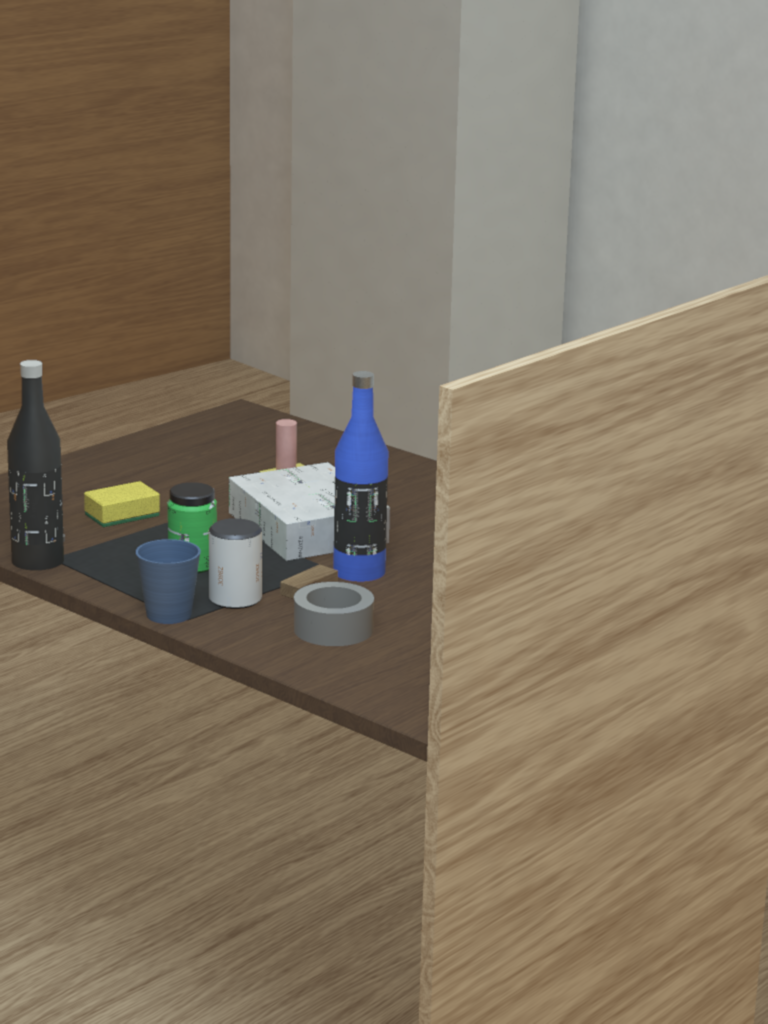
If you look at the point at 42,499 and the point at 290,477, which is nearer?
the point at 42,499

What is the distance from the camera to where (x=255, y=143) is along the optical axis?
690.2cm

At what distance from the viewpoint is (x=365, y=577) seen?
10.839ft

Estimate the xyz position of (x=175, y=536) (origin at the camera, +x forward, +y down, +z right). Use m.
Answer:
(3.292, 0.035, -0.300)

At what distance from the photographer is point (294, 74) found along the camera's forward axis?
584.8 cm

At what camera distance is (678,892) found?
336.0 centimetres

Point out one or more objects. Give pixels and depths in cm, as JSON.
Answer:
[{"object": "can", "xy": [235, 563], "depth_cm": 316.7}, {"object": "block", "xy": [307, 579], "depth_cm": 325.2}]

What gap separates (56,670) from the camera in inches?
199.41

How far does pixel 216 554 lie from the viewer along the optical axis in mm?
3172

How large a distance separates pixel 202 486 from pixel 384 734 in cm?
59.5

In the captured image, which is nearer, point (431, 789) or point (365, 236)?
point (431, 789)

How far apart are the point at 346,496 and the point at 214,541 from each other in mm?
214

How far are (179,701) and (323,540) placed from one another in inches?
64.26

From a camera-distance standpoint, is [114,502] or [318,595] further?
[114,502]

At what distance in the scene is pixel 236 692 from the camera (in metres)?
4.98

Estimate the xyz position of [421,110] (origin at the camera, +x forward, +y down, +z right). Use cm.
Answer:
(559.7, -98.1, 9.2)

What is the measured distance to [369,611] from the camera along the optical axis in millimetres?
3107

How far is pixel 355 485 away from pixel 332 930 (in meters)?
1.14
